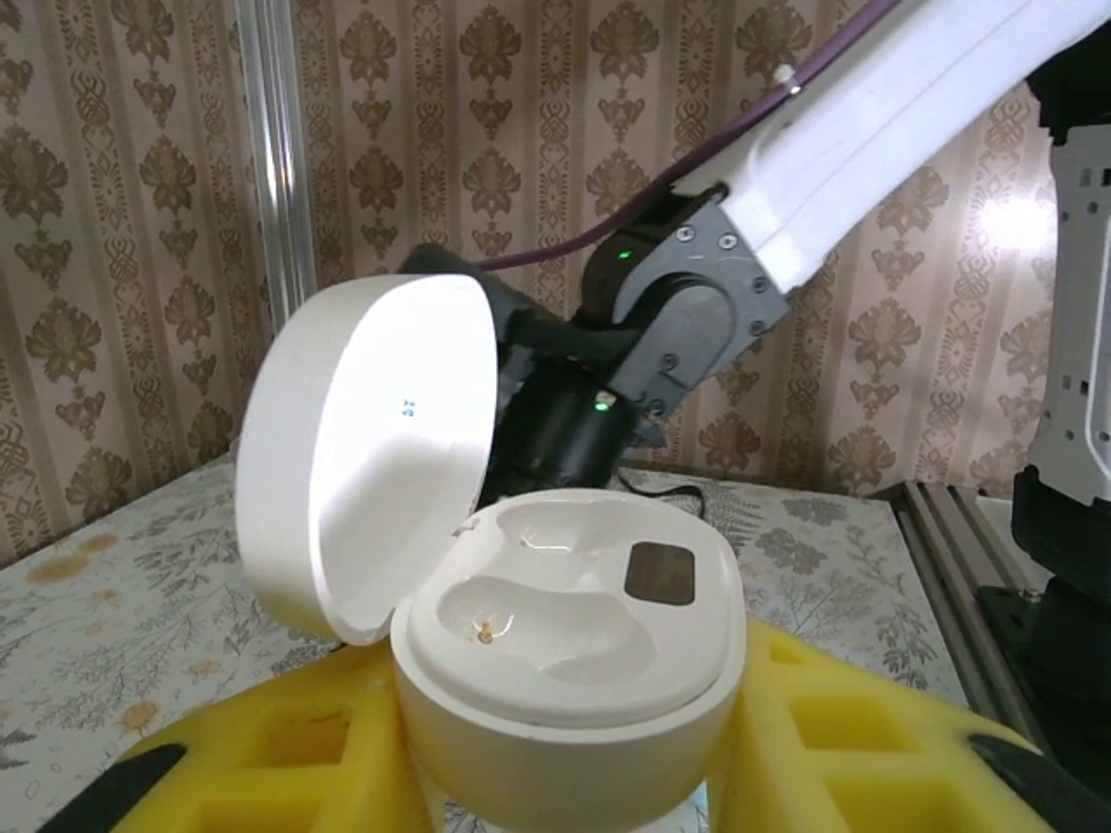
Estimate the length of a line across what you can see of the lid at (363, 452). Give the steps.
Physical size ≈ 3.8 cm
Opposite edges: (331, 636), (394, 277)
Size in the image = √((394 - 331)² + (636 - 277)²) = 364 px
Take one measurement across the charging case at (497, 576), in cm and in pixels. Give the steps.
Physical size ≈ 6.0 cm
Opposite edges: (272, 344), (698, 782)
Size in the image = √((698 - 272)² + (782 - 344)²) = 611 px
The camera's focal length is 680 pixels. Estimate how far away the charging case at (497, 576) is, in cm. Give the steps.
Distance from the camera = focal length · physical size / size in the image = 680 · 6.0 / 611 = 6.7 cm
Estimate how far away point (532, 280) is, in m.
0.76
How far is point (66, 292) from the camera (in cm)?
57.5
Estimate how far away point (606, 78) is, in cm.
67.5
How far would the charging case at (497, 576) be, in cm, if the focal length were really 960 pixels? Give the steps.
Distance from the camera = focal length · physical size / size in the image = 960 · 6.0 / 611 = 9.4 cm
